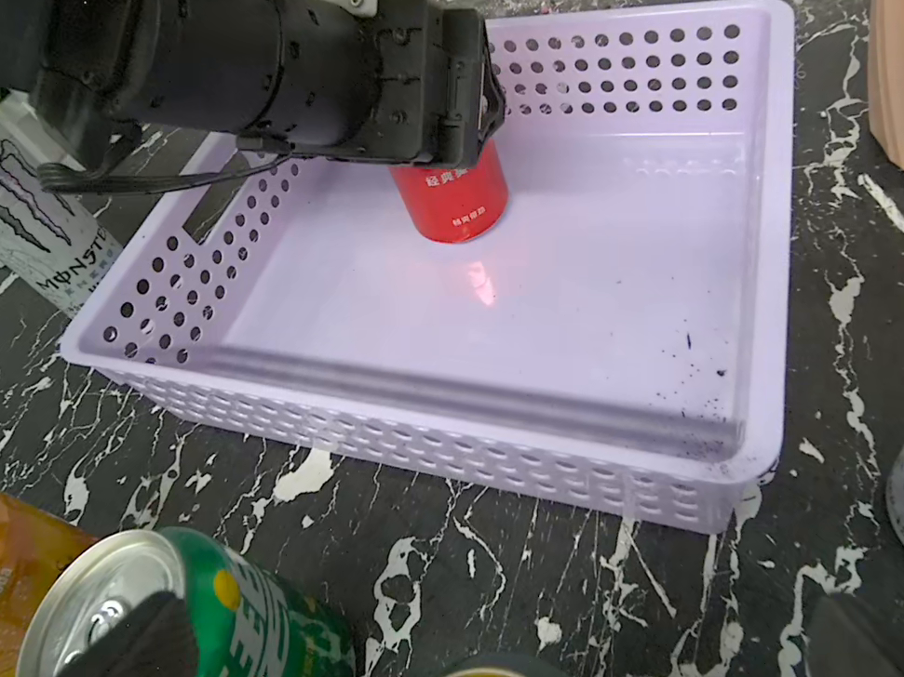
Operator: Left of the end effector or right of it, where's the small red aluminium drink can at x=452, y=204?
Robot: left
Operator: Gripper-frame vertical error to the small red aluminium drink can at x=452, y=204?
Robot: 4.8 centimeters down
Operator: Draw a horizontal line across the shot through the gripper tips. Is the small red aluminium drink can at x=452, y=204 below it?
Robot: no
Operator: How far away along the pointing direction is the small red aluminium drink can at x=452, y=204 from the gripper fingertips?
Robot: approximately 28.7 centimeters
